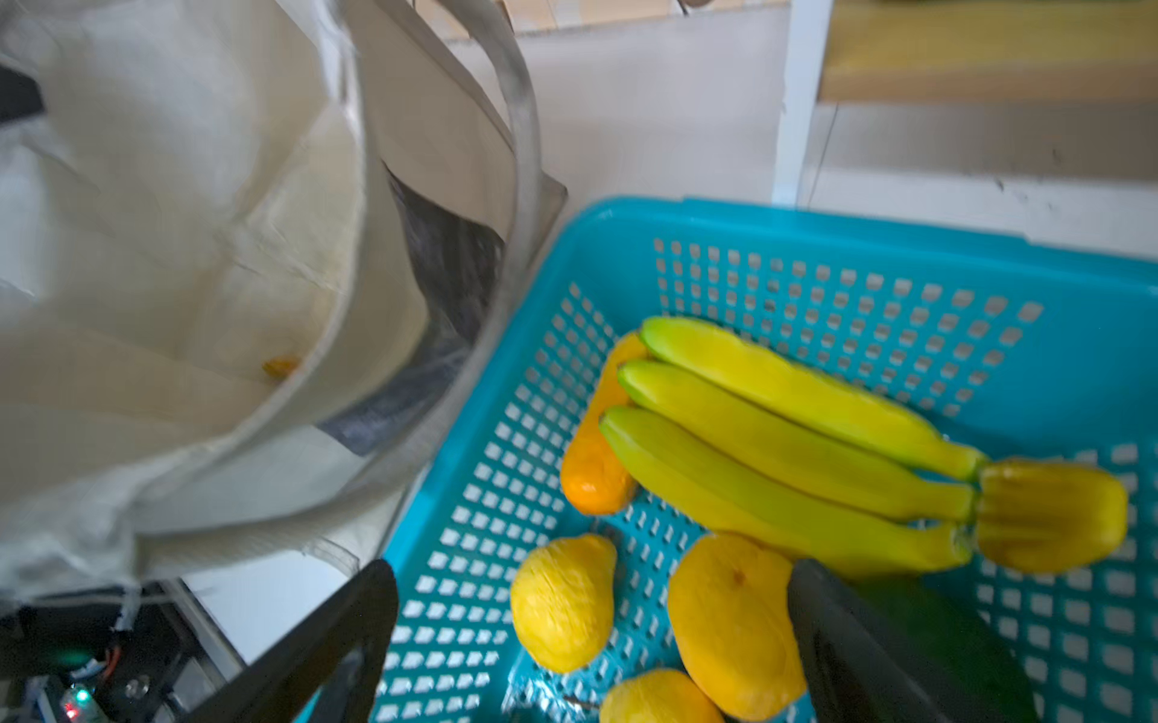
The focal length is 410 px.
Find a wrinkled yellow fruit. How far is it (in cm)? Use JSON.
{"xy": [561, 588], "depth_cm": 20.5}
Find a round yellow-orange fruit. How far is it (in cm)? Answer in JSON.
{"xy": [661, 696], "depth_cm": 18.2}
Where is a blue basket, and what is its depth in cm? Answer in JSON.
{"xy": [1007, 335], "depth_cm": 16.8}
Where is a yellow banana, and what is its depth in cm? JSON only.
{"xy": [730, 498], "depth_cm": 20.2}
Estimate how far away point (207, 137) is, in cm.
26.4
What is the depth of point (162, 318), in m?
0.252
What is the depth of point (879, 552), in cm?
17.9
